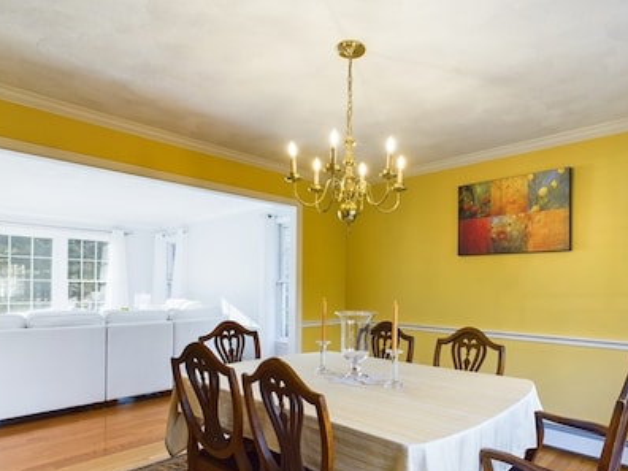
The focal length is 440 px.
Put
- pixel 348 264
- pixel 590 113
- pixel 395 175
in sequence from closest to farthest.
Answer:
1. pixel 395 175
2. pixel 590 113
3. pixel 348 264

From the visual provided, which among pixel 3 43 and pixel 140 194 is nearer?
pixel 3 43

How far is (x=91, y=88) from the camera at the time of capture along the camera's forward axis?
2908 millimetres

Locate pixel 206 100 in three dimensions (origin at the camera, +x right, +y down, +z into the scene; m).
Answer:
(-0.67, -0.86, 3.00)

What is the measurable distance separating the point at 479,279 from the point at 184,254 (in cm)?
604

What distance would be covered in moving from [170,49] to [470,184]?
2.69m

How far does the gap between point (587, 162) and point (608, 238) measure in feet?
1.99

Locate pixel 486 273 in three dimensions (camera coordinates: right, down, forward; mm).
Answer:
(1541, 341, 3747)

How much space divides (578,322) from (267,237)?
4.25m

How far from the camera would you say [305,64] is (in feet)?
7.94

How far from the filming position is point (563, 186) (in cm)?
326

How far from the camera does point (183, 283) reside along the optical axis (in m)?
8.44

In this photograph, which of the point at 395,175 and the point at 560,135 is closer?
the point at 395,175

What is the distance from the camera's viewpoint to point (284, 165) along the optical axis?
4.42 metres

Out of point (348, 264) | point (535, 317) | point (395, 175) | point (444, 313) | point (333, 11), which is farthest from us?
point (348, 264)

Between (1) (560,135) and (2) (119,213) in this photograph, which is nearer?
(1) (560,135)

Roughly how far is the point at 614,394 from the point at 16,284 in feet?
28.0

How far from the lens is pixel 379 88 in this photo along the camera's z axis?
267 centimetres

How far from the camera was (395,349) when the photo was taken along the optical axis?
6.68ft

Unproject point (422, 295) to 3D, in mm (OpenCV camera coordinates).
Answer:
(1105, 608, 4290)

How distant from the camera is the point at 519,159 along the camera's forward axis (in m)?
3.59

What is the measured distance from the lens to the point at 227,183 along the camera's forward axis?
13.4 ft

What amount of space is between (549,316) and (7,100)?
4.07 m
